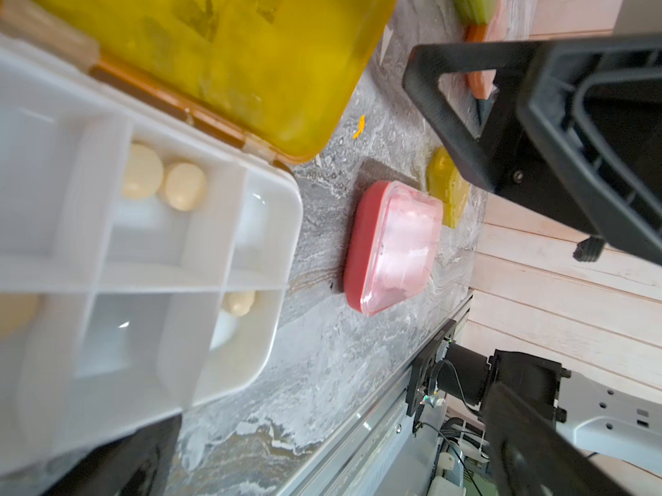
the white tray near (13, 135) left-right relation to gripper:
Left.
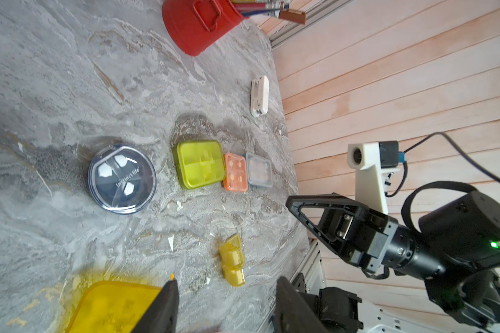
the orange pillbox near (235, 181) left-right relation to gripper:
Right.
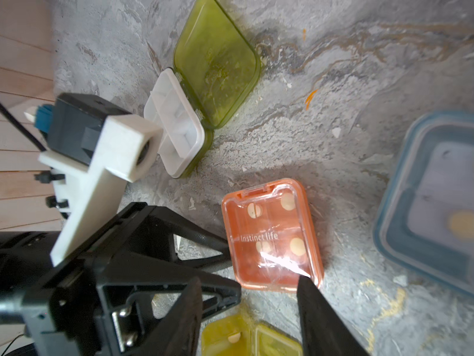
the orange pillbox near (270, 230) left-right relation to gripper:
Right.
